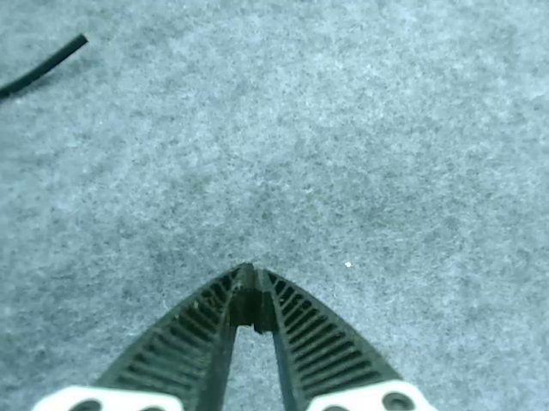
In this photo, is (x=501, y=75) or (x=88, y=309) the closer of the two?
(x=88, y=309)

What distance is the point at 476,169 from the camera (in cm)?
16.7

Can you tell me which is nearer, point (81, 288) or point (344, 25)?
point (81, 288)

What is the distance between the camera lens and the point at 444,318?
149 millimetres

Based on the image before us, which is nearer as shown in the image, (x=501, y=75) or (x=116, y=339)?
(x=116, y=339)

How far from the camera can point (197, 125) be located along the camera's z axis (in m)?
0.160

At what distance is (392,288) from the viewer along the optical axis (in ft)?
0.493

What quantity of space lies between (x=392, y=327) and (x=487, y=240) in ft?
0.178

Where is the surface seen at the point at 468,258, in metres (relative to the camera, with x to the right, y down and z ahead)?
(0.073, 0.021, 0.156)

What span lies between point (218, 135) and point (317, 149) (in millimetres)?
42

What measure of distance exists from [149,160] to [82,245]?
0.132 feet

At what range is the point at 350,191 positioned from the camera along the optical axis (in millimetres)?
159

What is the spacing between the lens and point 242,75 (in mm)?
169

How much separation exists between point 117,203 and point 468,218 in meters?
0.141

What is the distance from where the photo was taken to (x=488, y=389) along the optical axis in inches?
5.67

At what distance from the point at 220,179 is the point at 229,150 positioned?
0.52 inches

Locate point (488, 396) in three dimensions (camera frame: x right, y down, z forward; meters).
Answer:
(0.074, 0.071, 0.143)

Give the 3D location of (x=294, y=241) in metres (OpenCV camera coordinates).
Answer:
(0.003, 0.014, 0.152)

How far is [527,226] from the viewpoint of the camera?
6.39 inches

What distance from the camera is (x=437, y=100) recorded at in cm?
17.5

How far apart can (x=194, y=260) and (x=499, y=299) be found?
0.120 m
